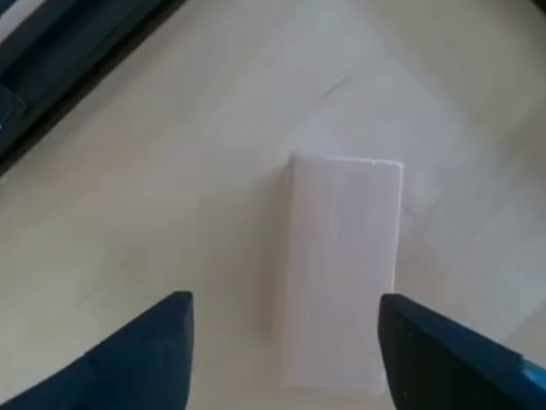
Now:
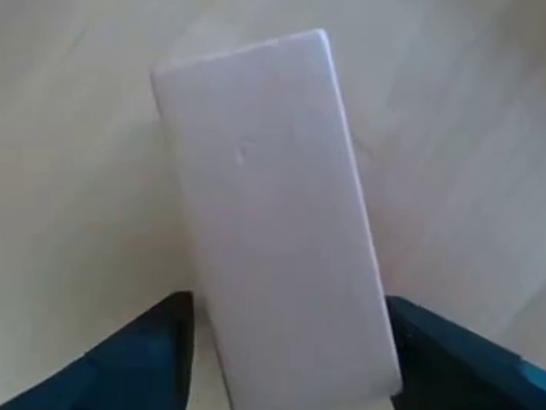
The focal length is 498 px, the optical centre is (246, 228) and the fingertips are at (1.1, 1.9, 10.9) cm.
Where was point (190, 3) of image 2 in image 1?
[309, 100]
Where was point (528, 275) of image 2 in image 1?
[516, 308]
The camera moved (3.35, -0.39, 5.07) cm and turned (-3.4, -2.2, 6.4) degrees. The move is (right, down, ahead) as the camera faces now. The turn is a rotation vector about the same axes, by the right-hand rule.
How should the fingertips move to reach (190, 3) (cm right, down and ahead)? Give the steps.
Match in image 1: (309, 100)
Lens distortion: small
Without the rotation = (309, 100) rotated by (3.4, 2.2, -6.4) degrees = (313, 60)
Parallax in x = 313 - 190 = 123 px
Pixels from centre = 313 - 246 = 67 px
Depth = (focal length * move right - pixels from centre * move ahead) / parallax = (498 * 3.35 - 67 * 5.07) / 123 = (1668.3 - 339.69) / 123 = 1328.61 / 123 = 10.8 cm
Right of the camera = (x - centre x) * depth / focal length = (190 - 246) * 10.8 / 498 = -1.2 cm
Down from the camera = (y - centre y) * depth / focal length = (3 - 228) * 10.8 / 498 = -4.9 cm
Offset = (right, down, depth) - fingertips = (-1.2, -4.9, 10.8) - (1.1, 1.9, 10.9) = (-2.3, -6.8, -0.1) cm
Between the fingers? no
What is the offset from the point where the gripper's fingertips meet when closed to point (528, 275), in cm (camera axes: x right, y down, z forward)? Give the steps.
Match in image 1: (516, 308)
Lens distortion: small
Without the rotation = (516, 308) rotated by (3.4, 2.2, -6.4) degrees = (545, 247)
Parallax in y = 247 - 275 = -28 px
Pixels from centre = 247 - 228 = 19 px
Depth = (focal length * move down - pixels from centre * move ahead) / parallax = (498 * (-0.39) - 19 * 5.07) / (-28) = (-194.22 - 96.33) / (-28) = -290.55 / (-28) = 10.4 cm
Right of the camera = (x - centre x) * depth / focal length = (528 - 246) * 10.4 / 498 = 5.9 cm
Down from the camera = (y - centre y) * depth / focal length = (275 - 228) * 10.4 / 498 = 1.0 cm
Offset = (right, down, depth) - fingertips = (5.9, 1.0, 10.4) - (1.1, 1.9, 10.9) = (4.8, -0.9, -0.5) cm
Between the fingers? maybe
